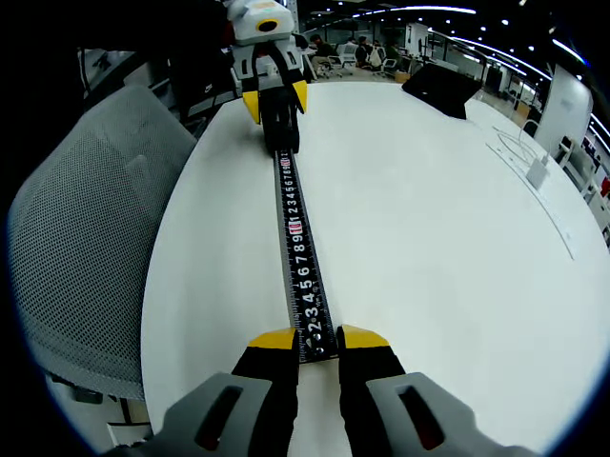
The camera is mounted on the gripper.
From the camera's point of view, is the point at (188, 293) more than 0.3 m away? Write 1 for yes and 0 for no. 0
From the camera's point of view, is the point at (416, 367) more than 0.04 m away? Write 1 for yes and 0 for no. 1
From the camera's point of view, is the point at (337, 232) more than 0.42 m away? Write 1 for yes and 0 for no. 0
From the camera's point of view, is the blade at pixel (294, 238) more than 0.07 m away? Write 1 for yes and 0 for no. 1
